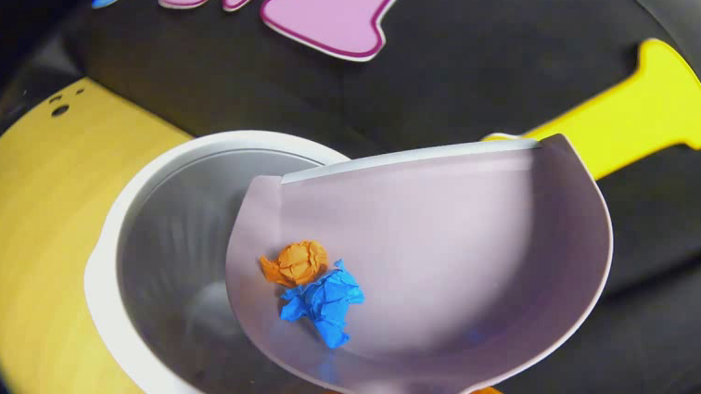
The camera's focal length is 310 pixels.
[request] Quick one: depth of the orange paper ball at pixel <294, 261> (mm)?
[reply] 170 mm
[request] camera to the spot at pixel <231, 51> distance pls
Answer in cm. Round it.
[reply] 30 cm
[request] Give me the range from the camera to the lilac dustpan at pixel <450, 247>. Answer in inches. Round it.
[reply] 6 in
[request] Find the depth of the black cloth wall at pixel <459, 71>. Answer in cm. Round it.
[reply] 25 cm
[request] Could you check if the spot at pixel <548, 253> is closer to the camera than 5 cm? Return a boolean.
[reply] false
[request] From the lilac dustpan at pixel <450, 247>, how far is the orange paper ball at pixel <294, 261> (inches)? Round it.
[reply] 4 in
